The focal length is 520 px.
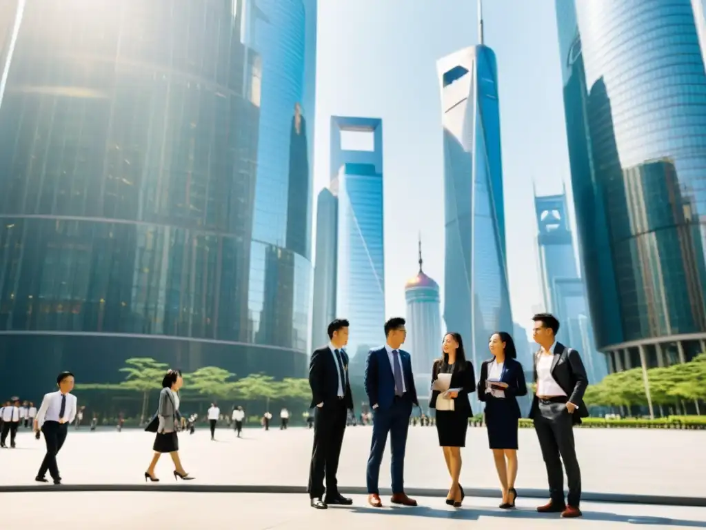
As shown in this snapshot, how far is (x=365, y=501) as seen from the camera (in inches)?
268

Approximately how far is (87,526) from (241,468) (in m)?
5.86

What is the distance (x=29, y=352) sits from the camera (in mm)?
62875

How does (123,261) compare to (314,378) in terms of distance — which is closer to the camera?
(314,378)

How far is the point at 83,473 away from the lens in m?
9.41

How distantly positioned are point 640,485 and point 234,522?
5.97 metres

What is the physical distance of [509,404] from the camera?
6.57 m

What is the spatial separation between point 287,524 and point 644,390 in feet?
216

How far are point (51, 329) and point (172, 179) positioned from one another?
25495 millimetres

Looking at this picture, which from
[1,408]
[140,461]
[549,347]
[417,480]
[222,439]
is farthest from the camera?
[222,439]

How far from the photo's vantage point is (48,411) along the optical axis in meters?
8.59

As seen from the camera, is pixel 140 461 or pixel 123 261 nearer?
pixel 140 461

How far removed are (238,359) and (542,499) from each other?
73.0 meters

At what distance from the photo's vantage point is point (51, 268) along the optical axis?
6519 centimetres

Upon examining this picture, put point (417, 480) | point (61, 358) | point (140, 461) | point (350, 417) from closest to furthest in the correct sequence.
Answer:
1. point (417, 480)
2. point (140, 461)
3. point (61, 358)
4. point (350, 417)

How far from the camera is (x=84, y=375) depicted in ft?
210

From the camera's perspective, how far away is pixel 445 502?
6.55m

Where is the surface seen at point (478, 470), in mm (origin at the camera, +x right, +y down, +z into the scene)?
(2518, 4105, 10414)

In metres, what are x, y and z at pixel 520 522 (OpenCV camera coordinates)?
(1.67, 2.58, 5.20)

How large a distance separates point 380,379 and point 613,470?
617 cm

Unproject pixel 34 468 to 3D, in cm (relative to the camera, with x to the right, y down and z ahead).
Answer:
(-654, 417, 1070)

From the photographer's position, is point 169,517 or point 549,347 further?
point 549,347

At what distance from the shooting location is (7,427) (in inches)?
723
